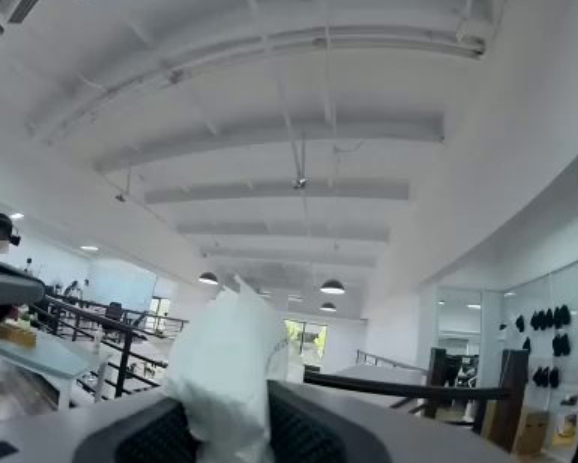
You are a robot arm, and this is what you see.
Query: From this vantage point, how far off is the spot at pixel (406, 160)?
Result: roughly 321cm
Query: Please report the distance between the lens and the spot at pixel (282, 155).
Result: roughly 341cm
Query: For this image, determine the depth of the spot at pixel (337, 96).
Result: roughly 242cm
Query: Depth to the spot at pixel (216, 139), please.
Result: roughly 298cm
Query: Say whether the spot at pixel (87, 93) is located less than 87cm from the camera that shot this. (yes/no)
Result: no
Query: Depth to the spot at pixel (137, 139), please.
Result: roughly 294cm
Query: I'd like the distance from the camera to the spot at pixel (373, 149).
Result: roughly 313cm
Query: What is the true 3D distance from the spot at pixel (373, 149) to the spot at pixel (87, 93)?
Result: roughly 371cm
